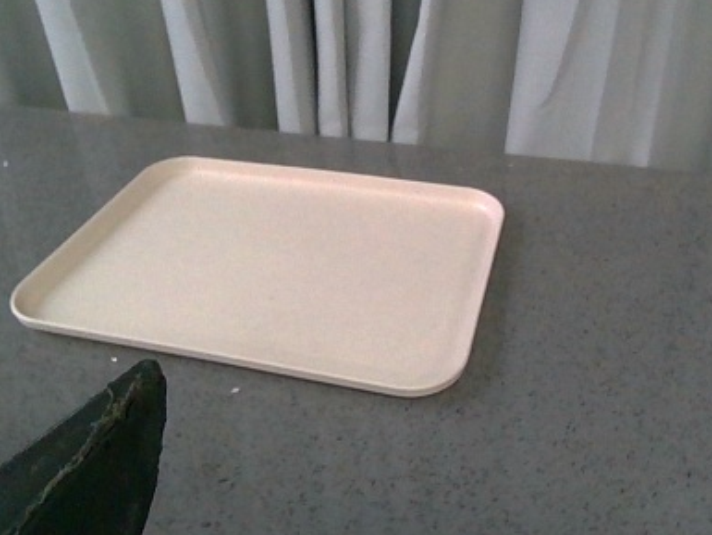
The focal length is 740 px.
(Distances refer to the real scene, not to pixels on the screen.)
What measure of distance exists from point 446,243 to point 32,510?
0.484 metres

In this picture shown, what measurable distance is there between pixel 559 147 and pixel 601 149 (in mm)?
36

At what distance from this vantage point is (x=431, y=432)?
40.4 cm

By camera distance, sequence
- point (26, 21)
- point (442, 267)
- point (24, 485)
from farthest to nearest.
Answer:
1. point (26, 21)
2. point (442, 267)
3. point (24, 485)

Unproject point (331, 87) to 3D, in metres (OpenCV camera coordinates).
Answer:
(-0.022, -0.164, 0.669)

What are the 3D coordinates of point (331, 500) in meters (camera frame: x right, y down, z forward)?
(-0.011, 0.114, 0.372)

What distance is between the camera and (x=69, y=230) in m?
0.589

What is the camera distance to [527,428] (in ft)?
1.318

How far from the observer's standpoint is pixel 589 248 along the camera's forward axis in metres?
0.535

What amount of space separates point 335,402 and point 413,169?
0.922ft

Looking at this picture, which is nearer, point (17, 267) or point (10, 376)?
point (10, 376)

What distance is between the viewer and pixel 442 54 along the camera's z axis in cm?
61.5

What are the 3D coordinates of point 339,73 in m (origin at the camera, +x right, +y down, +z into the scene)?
(-0.015, -0.175, 0.658)

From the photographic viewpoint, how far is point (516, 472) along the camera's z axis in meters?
0.379

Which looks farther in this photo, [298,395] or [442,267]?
[442,267]

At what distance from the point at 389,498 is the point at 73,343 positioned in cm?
23.2

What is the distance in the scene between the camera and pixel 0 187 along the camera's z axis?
0.650m

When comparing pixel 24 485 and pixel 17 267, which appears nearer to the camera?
pixel 24 485

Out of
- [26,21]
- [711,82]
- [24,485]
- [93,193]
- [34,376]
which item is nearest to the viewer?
[24,485]

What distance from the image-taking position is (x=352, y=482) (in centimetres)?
38.1

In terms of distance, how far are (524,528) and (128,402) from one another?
0.303 metres

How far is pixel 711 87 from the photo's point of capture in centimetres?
58.6

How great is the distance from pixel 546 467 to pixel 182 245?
1.032 feet
